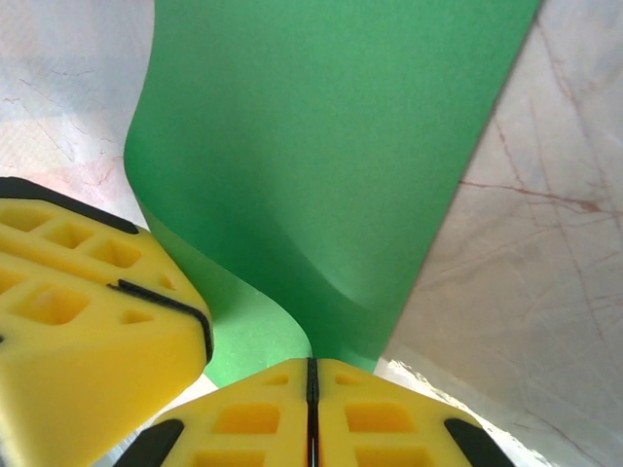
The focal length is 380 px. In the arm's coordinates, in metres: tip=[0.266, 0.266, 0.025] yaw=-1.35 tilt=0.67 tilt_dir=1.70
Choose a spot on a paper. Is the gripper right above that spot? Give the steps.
Paper: at (321, 146)
Spot straight below the gripper: (348, 345)
Gap right in the picture ≈ -0.009 m
Gap up in the picture ≈ 0.053 m
Picture right, in the arm's axes = (cos(yaw), sin(yaw)) = (cos(-1.35), sin(-1.35)) = (0.219, -0.976)
Picture up, in the arm's axes = (-sin(yaw), cos(yaw)) = (0.976, 0.219)
Move = gap right * picture right + gap up * picture up = -0.009 * (0.219, -0.976) + 0.053 * (0.976, 0.219) = (0.050, 0.020) m
New position = tip + move = (0.266, 0.266) + (0.050, 0.020) = (0.316, 0.286) m
Length of the move = sqrt(0.050^2 + 0.020^2) = 0.054 m
Lined up (within 0.02 m)? 0.054 >= 0.02, so no
